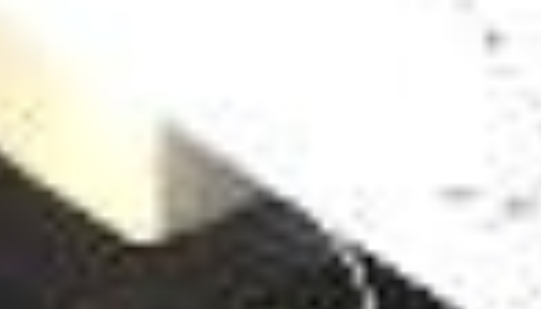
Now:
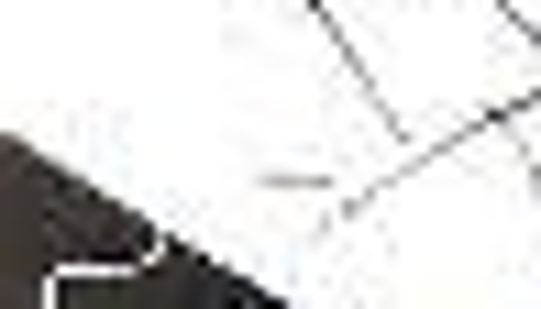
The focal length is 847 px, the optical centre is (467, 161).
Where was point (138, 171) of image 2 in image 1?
[322, 179]
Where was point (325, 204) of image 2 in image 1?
[493, 209]
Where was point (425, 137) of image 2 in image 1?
out of view
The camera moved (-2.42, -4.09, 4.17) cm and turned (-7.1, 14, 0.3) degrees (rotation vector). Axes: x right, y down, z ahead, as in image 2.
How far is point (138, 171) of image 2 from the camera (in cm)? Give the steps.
Same point in image 1: (322, 179)
Lens distortion: too large to triangulate
Depth: about 34.9 cm
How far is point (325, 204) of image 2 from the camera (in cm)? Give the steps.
Same point in image 1: (493, 209)
Lens distortion: small
Corrected for the turn = (493, 209) rotated by (7.1, -14, -0.3) degrees = (283, 104)
Shift in y = 104 - 204 = -100 px
Pixels from centre = 104 - 161 = -57 px
Depth = (focal length * move down - pixels from centre * move ahead) / shift = (847 * (-4.09) - (-57) * 4.17) / (-100) = (-3464.23 - (-237.69)) / (-100) = -3226.54 / (-100) = 32.3 cm
